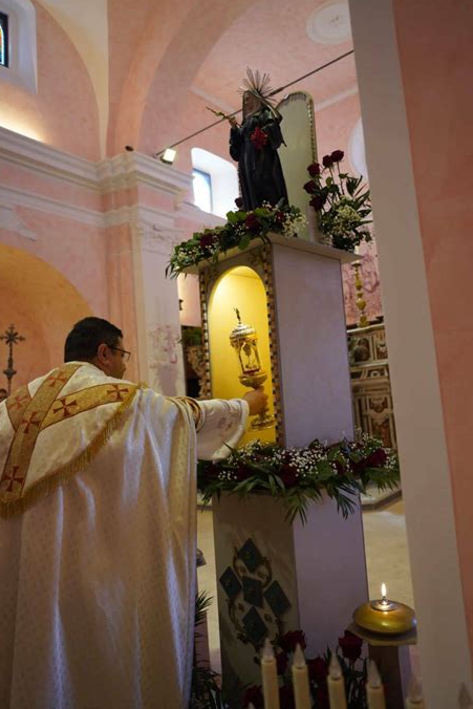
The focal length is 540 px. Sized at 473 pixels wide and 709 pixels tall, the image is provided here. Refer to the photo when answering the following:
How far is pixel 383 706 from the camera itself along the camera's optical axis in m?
1.17

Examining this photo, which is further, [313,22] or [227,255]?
[313,22]

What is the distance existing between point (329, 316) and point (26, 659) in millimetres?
2086

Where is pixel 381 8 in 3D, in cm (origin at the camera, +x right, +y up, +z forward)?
(33, 78, 123)

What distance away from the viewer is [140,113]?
7.87 meters

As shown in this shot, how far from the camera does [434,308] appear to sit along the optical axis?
114cm

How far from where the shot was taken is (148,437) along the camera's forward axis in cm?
225

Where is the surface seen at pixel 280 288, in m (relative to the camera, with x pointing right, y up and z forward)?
(0.22, 0.33, 2.74)

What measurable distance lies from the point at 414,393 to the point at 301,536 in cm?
161

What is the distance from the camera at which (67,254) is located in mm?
7380

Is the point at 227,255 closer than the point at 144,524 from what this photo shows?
No

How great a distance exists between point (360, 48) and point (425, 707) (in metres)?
1.45

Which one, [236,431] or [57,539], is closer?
[57,539]

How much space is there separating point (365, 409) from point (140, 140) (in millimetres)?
5233

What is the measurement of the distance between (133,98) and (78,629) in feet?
25.2

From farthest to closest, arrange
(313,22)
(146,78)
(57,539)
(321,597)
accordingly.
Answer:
(313,22)
(146,78)
(321,597)
(57,539)

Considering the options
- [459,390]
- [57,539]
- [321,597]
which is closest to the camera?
[459,390]

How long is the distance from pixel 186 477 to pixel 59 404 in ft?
2.01

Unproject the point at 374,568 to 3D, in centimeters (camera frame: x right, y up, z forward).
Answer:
(114, -176, 449)

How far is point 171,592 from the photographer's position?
2172 mm

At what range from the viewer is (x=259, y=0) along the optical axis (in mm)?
8896

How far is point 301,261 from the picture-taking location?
289cm

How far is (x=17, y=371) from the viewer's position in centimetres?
806
